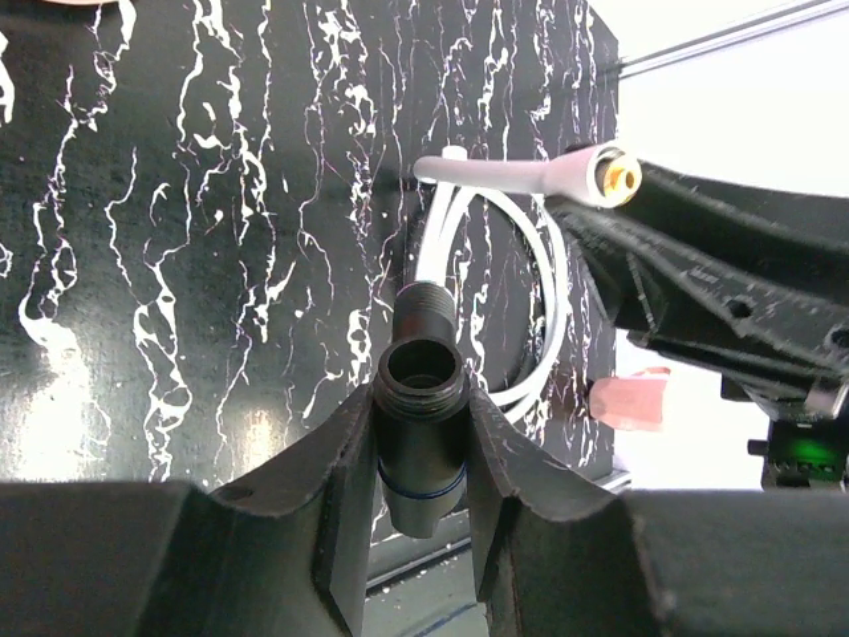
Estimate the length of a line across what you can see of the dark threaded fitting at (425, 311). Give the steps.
Actual size ≈ 1.9 cm
Opposite edges: (394, 310), (454, 312)
Size in the image = √((454 - 394)² + (312 - 310)²) = 60 px
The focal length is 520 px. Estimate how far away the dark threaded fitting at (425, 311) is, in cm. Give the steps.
Depth = focal length × actual size / size in the image = 520 × 1.9 / 60 = 16.5 cm
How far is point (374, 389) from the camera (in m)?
0.129
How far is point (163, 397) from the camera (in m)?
0.316
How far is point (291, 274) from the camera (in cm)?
38.6
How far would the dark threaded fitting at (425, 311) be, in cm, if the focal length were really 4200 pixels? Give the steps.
Depth = focal length × actual size / size in the image = 4200 × 1.9 / 60 = 133.0 cm
